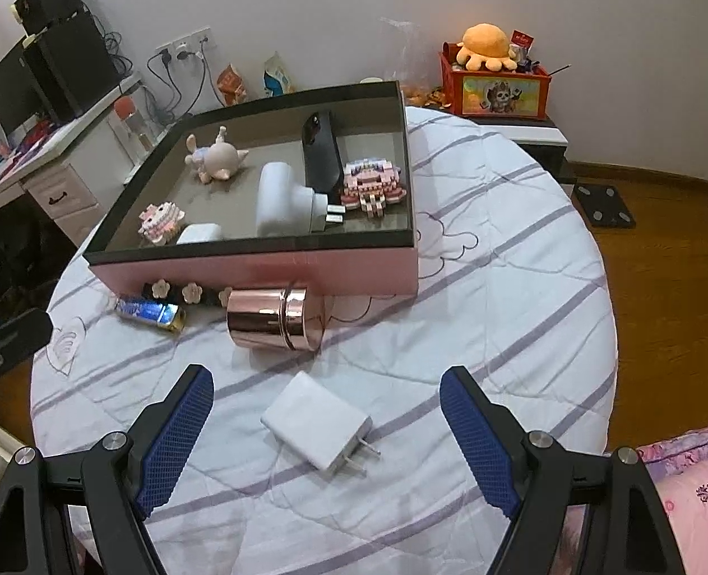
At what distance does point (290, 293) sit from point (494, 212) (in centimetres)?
18.0

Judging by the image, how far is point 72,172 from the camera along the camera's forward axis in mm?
752

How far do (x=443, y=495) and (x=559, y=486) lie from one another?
11.8 centimetres

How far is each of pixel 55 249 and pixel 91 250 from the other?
1890 millimetres

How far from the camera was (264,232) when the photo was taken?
9.49 inches

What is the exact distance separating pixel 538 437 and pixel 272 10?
1260mm

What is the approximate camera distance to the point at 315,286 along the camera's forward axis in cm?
23.0

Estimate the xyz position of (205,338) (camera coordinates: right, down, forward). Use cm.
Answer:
(-10.9, 3.8, 23.8)

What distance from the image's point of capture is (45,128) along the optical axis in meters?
0.84

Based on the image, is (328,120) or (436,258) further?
(328,120)

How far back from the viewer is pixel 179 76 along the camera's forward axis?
101.1 cm

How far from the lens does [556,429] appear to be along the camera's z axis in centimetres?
16.3

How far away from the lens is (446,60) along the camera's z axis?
0.88m

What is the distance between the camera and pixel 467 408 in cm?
9.4

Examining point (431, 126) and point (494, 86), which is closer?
point (431, 126)

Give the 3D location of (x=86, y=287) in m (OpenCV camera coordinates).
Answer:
(-0.286, 0.001, 0.290)

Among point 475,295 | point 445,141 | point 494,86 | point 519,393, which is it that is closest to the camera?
point 519,393

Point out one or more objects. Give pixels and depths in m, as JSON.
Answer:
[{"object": "pink box", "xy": [253, 272], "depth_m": 0.228}, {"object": "white charger", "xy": [318, 426], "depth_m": 0.172}, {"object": "rose-gold cylinder", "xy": [273, 320], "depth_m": 0.198}, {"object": "red box", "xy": [497, 87], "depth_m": 0.833}, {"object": "blue tin", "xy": [149, 312], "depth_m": 0.243}]
